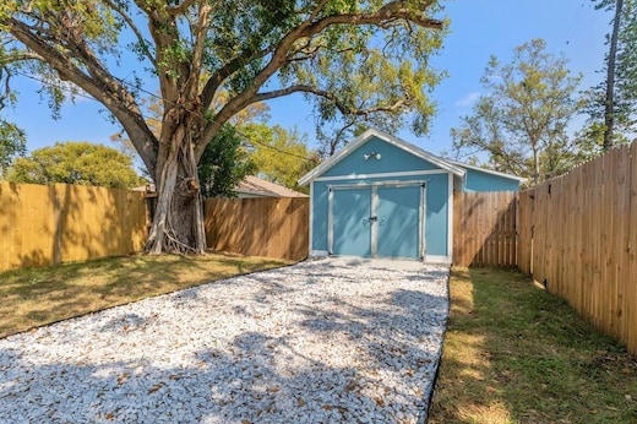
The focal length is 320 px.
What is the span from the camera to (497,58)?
20662 mm

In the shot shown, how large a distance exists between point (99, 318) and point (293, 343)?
8.24 feet

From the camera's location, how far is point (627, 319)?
113 inches

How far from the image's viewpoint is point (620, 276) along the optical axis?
9.79 ft

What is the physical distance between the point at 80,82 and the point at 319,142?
40.5 ft

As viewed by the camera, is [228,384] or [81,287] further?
[81,287]

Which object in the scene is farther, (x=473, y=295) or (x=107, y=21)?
(x=107, y=21)

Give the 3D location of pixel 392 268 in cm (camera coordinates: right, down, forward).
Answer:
(172, 134, 753)

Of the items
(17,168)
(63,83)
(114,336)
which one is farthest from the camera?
(17,168)

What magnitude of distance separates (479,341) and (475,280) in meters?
3.58

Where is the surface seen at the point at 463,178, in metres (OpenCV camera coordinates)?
(3.70, -0.85, 8.34)

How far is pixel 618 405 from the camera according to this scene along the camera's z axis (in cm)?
211

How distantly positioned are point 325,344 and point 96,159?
84.9 ft

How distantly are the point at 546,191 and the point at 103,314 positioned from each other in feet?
23.0

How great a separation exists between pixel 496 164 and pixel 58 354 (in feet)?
87.3

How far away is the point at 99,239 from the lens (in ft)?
28.4

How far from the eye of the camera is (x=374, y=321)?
12.4ft

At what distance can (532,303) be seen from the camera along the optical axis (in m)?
4.60

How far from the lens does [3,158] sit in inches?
589

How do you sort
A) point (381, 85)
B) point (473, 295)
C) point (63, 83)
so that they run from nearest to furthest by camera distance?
1. point (473, 295)
2. point (63, 83)
3. point (381, 85)

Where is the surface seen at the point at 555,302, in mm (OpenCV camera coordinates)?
(3309, 1267, 4540)

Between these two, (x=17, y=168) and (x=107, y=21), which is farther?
(x=17, y=168)

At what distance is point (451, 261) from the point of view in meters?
8.03
